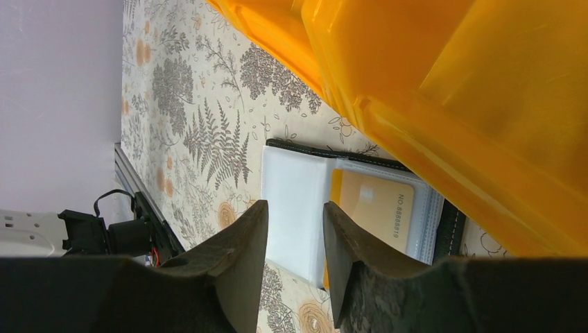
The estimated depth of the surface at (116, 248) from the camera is 46.8 centimetres.
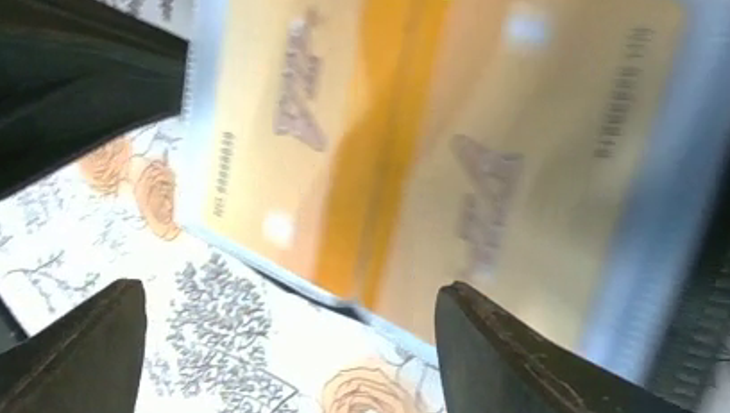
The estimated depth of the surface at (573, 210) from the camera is 15.6 centimetres.
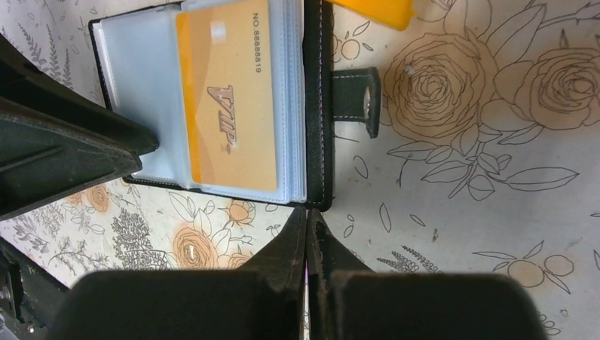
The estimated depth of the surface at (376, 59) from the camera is 13.3 centimetres.
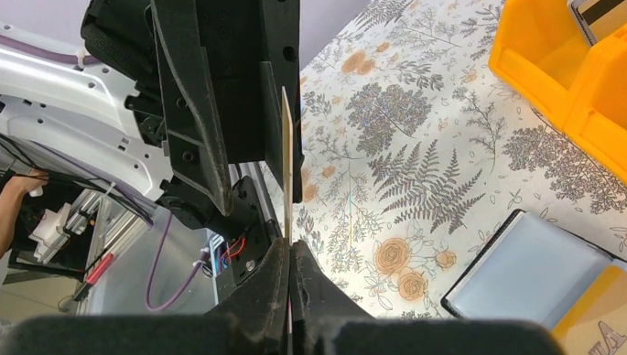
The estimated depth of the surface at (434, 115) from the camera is 47.3 centimetres.
